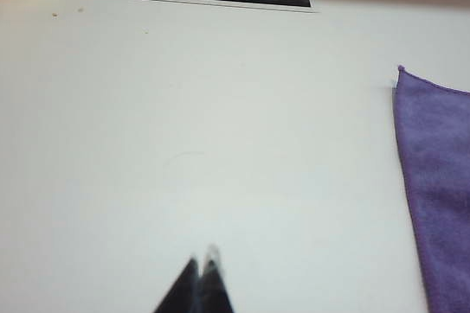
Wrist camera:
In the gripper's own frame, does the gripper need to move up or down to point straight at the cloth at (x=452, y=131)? It's down in the gripper's frame.
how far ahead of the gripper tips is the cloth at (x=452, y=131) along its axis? 220 millimetres or so.
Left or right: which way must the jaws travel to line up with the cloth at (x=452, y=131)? Right for the cloth at (x=452, y=131).
